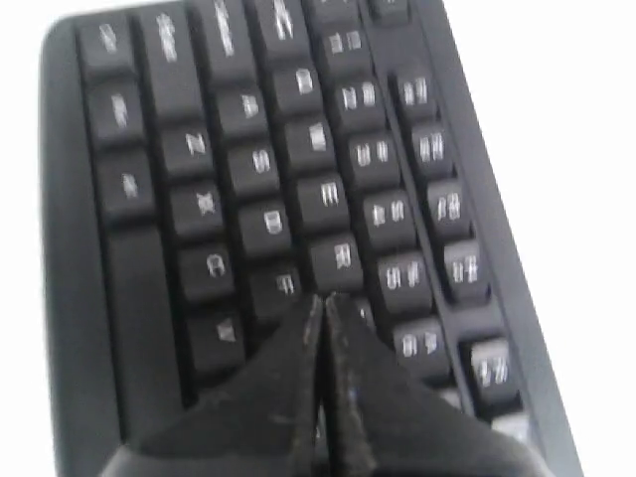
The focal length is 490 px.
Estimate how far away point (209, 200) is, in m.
0.145
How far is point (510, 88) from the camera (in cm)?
18.4
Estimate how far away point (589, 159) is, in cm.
18.0
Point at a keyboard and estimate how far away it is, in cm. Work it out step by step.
Location: (250, 154)
Edge pixels: (44, 238), (512, 238)
Apparent size = 512 - 44 = 468 px
Actual size ≈ 14.0 cm
Depth = focal length × actual size / apparent size = 490 × 14.0 / 468 = 14.7 cm
